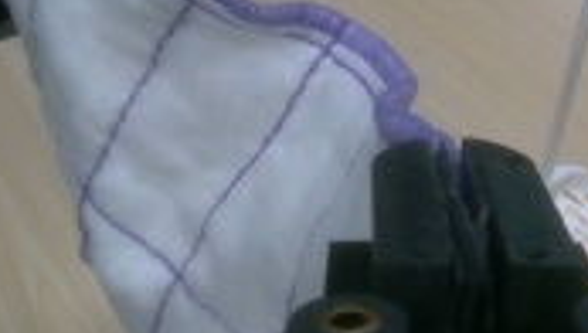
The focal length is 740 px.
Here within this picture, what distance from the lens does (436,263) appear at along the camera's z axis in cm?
7.6

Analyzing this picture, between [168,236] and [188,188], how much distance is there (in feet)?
0.047

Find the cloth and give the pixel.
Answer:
(202, 202)

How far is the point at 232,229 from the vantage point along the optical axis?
0.187m

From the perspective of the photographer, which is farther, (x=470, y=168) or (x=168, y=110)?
(x=168, y=110)

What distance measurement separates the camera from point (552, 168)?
45.0cm

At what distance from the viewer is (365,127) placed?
151 millimetres

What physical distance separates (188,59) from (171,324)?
6.9cm

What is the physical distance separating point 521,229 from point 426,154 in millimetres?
30

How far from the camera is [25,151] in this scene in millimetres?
522

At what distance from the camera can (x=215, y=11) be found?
191mm

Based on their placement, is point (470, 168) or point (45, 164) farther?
point (45, 164)

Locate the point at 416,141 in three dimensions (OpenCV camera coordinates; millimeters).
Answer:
(21, -4, 123)

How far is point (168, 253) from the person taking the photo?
0.201m

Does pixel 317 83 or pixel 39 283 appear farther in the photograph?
pixel 39 283

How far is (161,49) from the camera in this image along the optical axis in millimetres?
203

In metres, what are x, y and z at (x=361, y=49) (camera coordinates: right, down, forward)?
(0.015, -0.026, 0.160)

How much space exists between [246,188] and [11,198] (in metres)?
0.351
